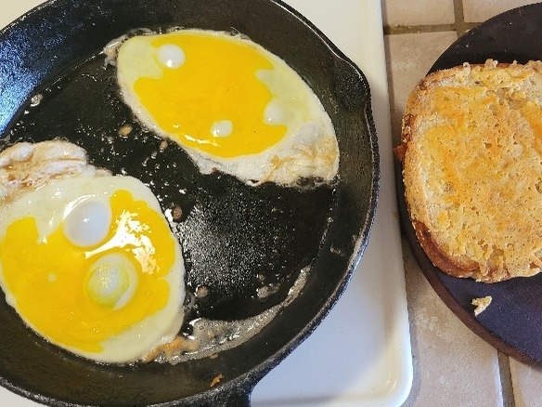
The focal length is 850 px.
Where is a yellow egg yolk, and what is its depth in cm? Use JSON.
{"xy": [210, 94], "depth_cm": 49.3}
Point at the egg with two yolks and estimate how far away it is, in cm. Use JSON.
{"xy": [228, 106], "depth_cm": 49.1}
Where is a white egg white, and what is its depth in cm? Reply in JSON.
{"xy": [283, 110], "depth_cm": 49.0}
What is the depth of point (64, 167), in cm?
47.2
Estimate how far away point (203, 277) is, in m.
0.465
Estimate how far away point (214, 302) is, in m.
0.461
